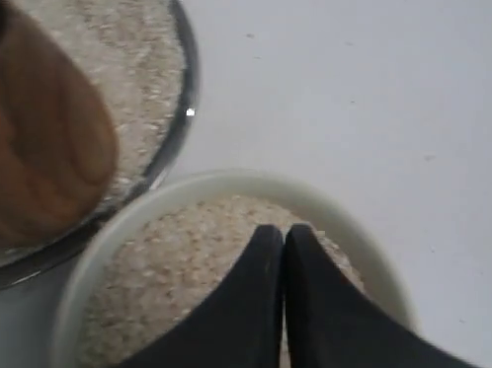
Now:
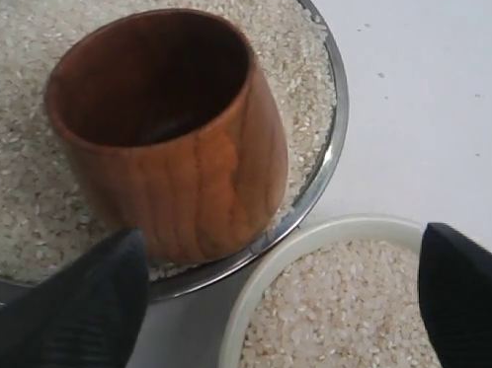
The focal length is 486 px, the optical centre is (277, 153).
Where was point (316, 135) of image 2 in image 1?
[167, 101]
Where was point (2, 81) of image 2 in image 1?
out of view
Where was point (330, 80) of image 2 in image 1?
[179, 44]
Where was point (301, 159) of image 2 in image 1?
[154, 127]
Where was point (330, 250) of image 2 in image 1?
[178, 212]
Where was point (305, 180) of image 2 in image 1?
[158, 147]
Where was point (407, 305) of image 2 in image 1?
hidden
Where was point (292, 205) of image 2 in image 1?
[144, 174]
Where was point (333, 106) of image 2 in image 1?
[183, 69]
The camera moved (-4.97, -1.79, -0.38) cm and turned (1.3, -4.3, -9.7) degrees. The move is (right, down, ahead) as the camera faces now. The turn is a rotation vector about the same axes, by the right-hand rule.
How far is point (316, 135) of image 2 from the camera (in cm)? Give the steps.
Same point in image 1: (167, 101)
Lens distortion: small
With the camera's turn undone = (167, 101) rotated by (-1.3, 4.3, 9.7) degrees = (214, 98)
Shift in x = 214 - 316 = -102 px
Pixels from centre = 214 - 277 = -63 px
Depth = (focal length * move right - pixels from centre * move ahead) / shift = (486 * (-4.97) - (-63) * (-0.38)) / (-102) = (-2415.42 - 23.94) / (-102) = -2439.36 / (-102) = 23.9 cm
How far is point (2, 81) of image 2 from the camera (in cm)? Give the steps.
Same point in image 1: out of view, so can't triangulate
Estimated depth ≈ 21.8 cm
